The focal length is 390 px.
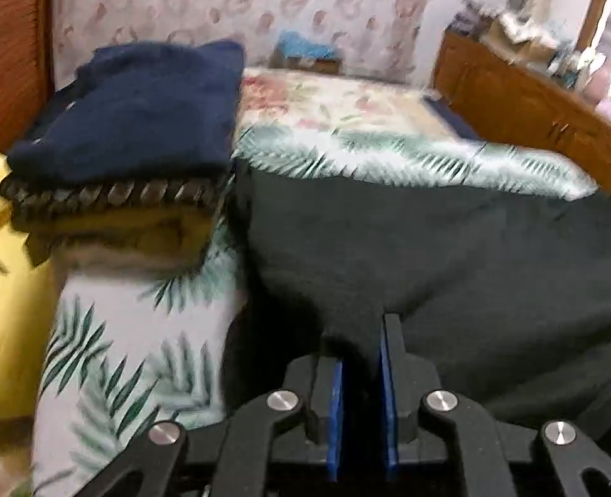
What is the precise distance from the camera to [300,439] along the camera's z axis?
0.239 ft

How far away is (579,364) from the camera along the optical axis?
0.165m

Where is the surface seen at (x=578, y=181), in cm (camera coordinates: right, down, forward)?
(43.7, -10.5, 50.2)

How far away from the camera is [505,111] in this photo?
1.664 meters

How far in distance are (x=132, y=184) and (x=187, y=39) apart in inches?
78.59

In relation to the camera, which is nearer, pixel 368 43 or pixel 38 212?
pixel 38 212

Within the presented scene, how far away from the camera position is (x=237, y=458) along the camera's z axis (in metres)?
0.063

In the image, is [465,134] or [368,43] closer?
[465,134]

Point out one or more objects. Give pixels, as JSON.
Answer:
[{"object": "black garment", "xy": [460, 260]}]

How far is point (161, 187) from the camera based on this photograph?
0.771 feet

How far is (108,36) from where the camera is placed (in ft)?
5.516

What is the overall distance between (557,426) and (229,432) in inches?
2.63

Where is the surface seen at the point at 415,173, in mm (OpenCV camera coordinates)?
(125, -86, 425)

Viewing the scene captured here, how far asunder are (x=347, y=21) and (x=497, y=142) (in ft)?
3.571

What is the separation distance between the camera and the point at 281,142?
43.0 centimetres

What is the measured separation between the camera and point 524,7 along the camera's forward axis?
67.41 inches

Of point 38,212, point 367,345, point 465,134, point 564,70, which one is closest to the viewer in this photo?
point 367,345

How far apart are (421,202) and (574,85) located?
1.819m
